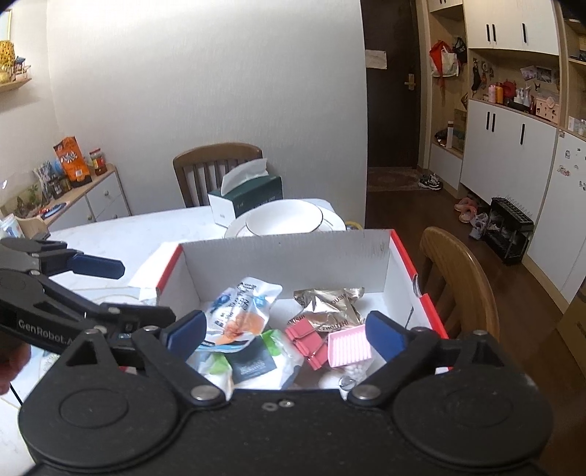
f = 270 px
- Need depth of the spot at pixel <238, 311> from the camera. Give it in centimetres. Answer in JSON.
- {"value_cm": 28}
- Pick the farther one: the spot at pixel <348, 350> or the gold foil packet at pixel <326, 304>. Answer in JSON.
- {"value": "gold foil packet"}
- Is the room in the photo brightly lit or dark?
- The room is brightly lit.
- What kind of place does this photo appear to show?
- It appears to be a home interior with a table, wooden chairs and white cabinets.
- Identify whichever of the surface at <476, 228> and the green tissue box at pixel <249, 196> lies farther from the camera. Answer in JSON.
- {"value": "surface at <476, 228>"}
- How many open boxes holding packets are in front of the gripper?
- There is one open box holding packets.
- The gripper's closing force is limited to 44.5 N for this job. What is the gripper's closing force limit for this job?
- The closing force limit is 44.5 N.
